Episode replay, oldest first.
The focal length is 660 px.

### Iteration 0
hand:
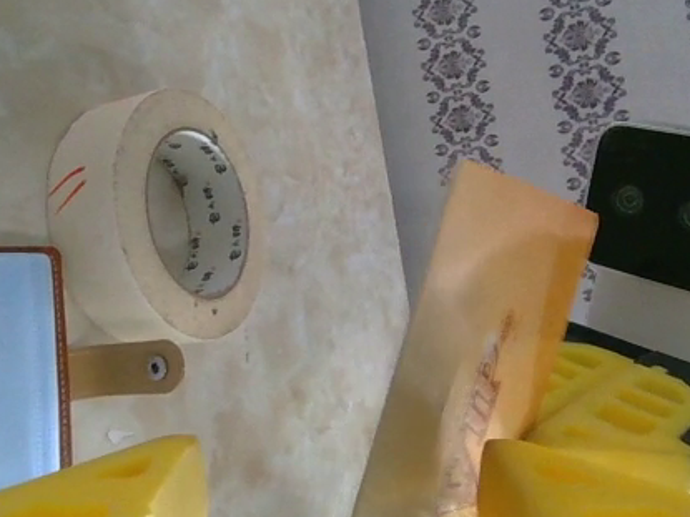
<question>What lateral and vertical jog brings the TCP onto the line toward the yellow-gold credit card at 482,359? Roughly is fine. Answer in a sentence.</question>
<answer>It needs 2cm right and 1cm up.</answer>

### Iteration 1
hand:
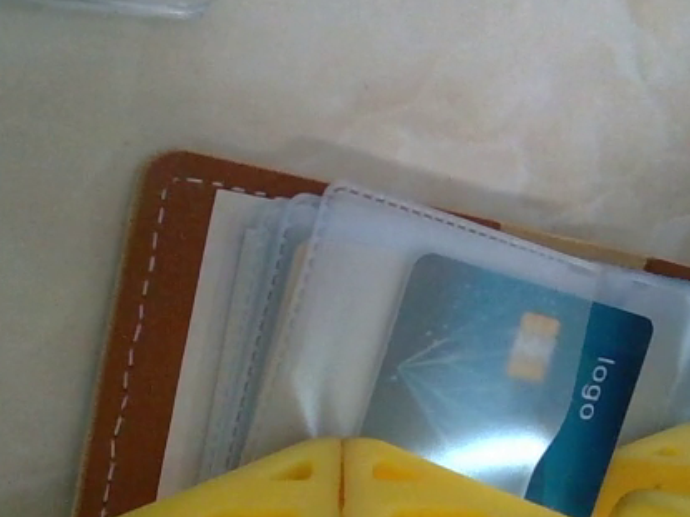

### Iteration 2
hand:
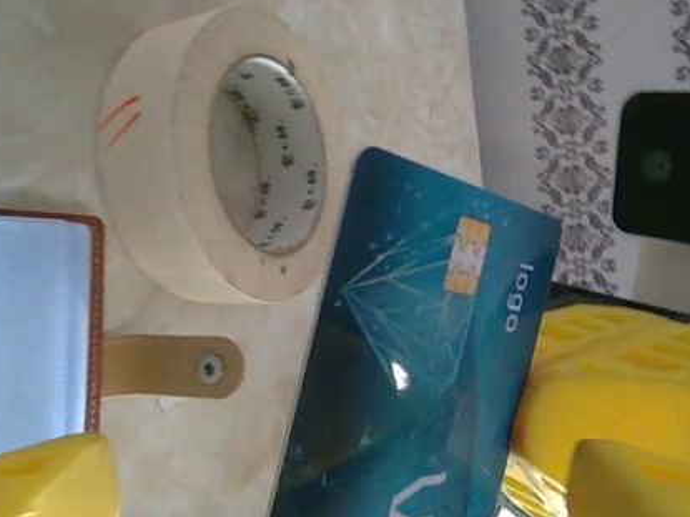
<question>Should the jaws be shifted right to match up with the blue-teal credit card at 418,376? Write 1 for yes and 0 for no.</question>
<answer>1</answer>
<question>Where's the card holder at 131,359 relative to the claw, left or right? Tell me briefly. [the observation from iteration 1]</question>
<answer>Left, that's it.</answer>
